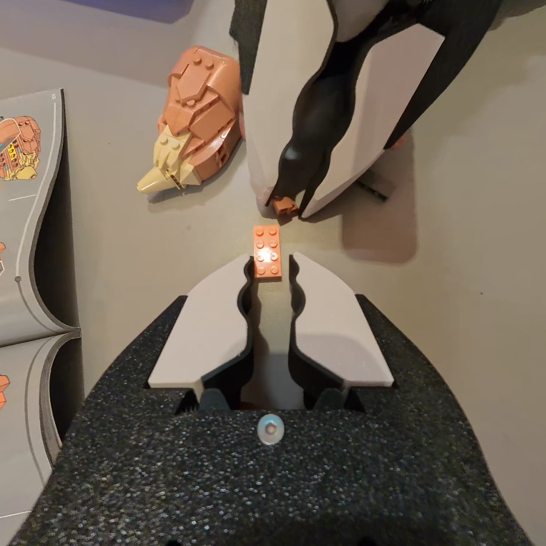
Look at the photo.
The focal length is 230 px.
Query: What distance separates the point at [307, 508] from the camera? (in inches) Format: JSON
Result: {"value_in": 1.6}
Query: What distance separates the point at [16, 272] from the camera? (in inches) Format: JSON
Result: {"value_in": 4.7}
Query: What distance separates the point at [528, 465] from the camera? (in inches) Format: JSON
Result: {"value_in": 4.9}
